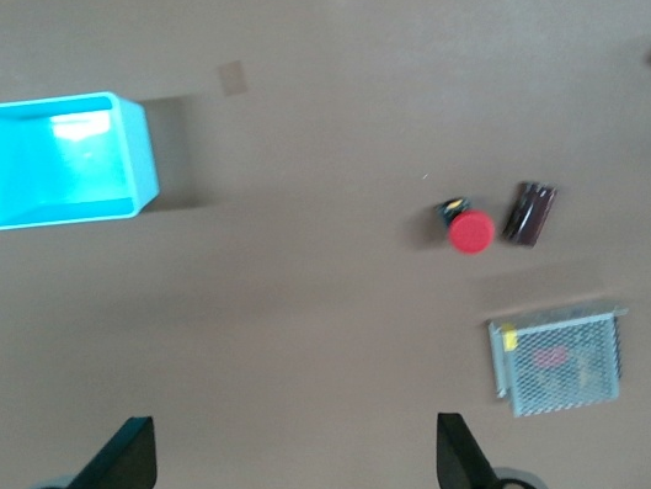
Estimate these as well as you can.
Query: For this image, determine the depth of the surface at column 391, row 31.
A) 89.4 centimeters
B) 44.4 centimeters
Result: B
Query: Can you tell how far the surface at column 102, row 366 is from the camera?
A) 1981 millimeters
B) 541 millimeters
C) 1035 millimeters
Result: B
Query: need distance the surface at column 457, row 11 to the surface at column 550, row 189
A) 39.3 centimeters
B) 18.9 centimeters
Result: B
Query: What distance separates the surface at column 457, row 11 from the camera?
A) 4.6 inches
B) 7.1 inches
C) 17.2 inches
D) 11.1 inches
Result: C
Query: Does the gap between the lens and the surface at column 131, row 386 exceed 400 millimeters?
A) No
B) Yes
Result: B
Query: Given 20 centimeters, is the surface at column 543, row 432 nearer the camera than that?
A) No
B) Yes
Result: A
